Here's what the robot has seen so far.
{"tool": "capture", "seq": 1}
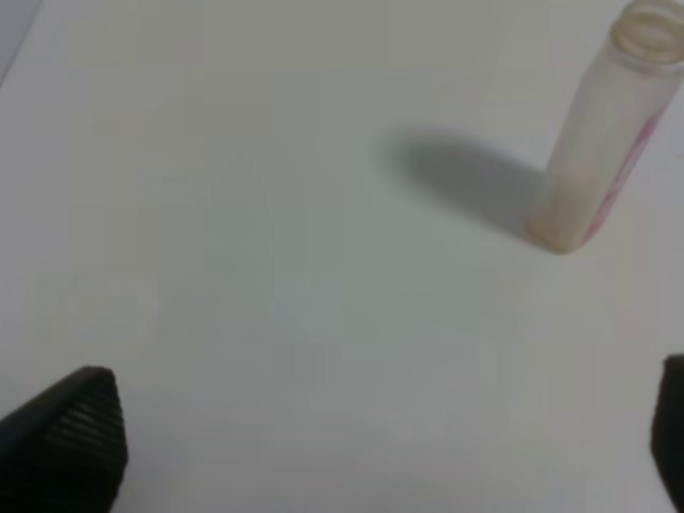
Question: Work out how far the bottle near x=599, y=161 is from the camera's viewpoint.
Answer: approximately 36.7 cm

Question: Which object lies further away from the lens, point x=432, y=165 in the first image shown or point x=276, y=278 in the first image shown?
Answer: point x=432, y=165 in the first image shown

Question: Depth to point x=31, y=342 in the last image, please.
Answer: approximately 38.1 cm

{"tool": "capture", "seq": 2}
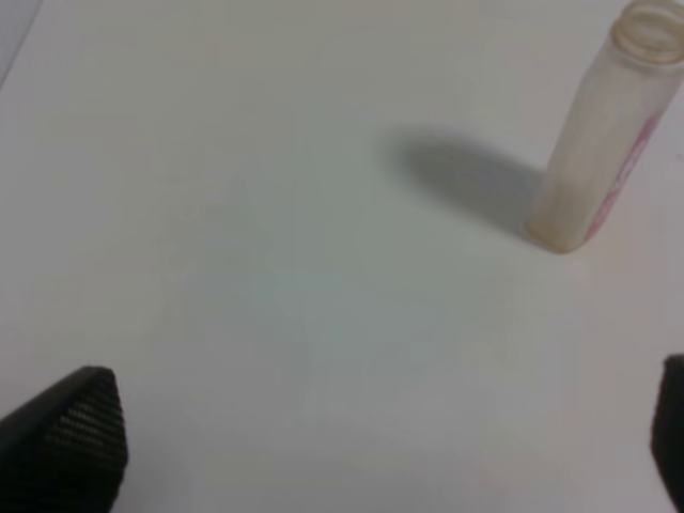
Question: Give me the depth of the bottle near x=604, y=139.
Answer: approximately 35.6 cm

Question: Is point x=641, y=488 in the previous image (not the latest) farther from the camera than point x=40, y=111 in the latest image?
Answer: no

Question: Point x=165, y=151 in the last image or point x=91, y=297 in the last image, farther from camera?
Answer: point x=165, y=151 in the last image

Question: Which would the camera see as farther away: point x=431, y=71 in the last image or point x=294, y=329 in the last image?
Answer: point x=431, y=71 in the last image

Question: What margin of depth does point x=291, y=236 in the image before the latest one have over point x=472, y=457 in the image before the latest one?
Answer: approximately 9.3 cm

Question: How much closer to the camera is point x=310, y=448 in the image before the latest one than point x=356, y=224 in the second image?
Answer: 9.9 cm

